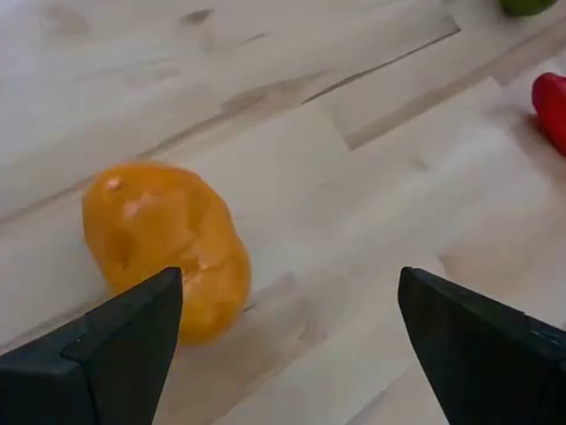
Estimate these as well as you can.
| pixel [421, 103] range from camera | 28.9cm |
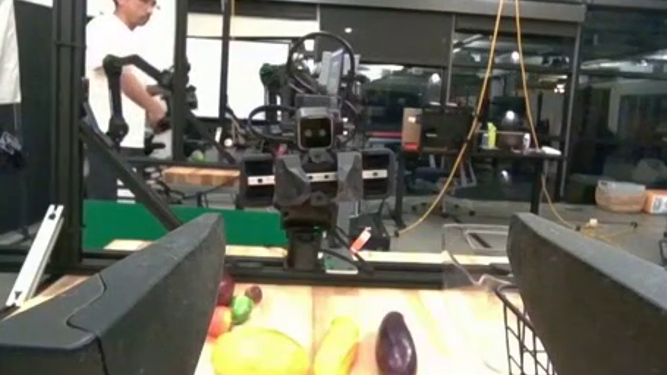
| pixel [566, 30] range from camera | 466.9cm |
